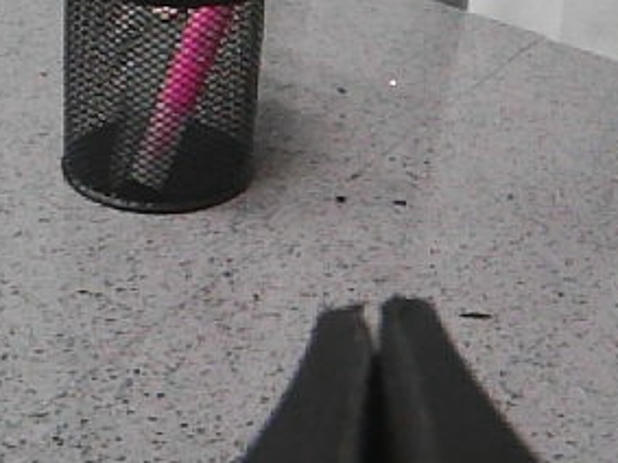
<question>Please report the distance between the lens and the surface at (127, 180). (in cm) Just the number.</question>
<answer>44.4</answer>
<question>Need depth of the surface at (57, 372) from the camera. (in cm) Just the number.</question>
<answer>35.8</answer>
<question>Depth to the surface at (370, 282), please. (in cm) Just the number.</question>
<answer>41.7</answer>
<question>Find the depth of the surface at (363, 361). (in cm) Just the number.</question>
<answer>9.9</answer>
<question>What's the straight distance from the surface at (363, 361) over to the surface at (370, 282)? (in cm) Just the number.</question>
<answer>31.9</answer>
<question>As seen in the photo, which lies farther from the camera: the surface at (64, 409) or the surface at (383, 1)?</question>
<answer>surface at (383, 1)</answer>
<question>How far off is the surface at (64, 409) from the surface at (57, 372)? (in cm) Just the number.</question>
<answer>1.8</answer>
